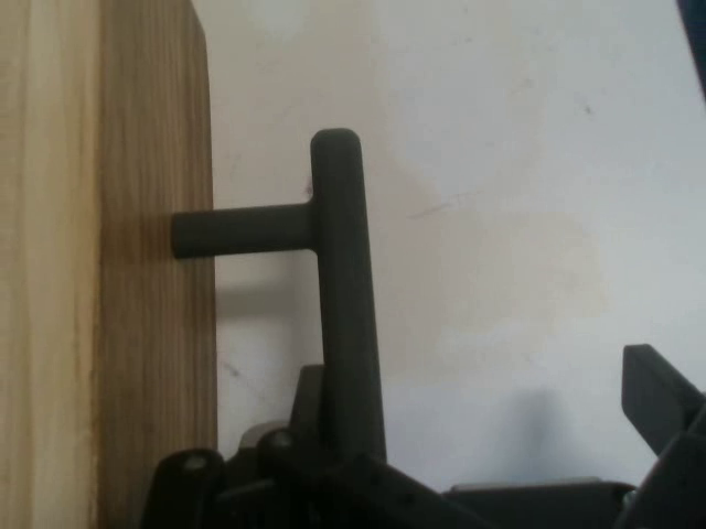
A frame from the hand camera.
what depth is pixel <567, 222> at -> 25.7 cm
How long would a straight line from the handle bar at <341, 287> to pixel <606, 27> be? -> 18.3 cm
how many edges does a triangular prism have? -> nine edges
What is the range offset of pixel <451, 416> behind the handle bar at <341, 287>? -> 6.9 cm
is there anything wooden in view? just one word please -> yes
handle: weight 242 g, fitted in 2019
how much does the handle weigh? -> the handle weighs 242 g.
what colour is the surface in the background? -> it's an off-white colour with some faint beige patches.
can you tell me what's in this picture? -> a dark bar-shaped handle sticks out from the side of a wooden piece, with black gripper fingers around it and a pale, slightly marked surface behind.
